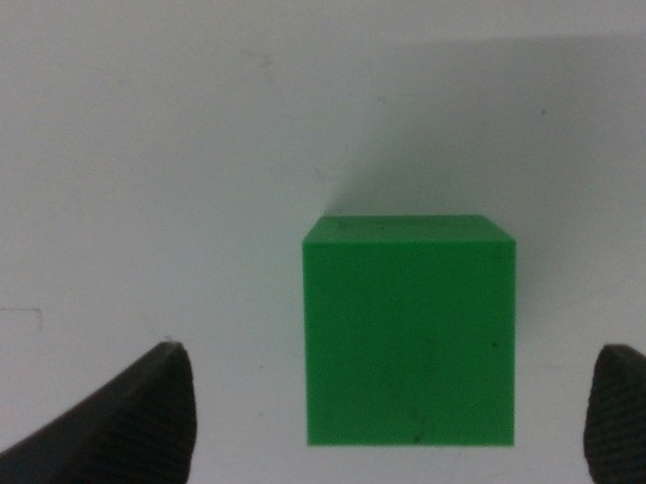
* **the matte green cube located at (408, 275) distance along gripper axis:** 4 cm
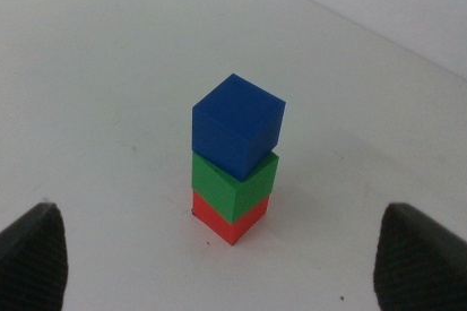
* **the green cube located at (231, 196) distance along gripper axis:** 25 cm
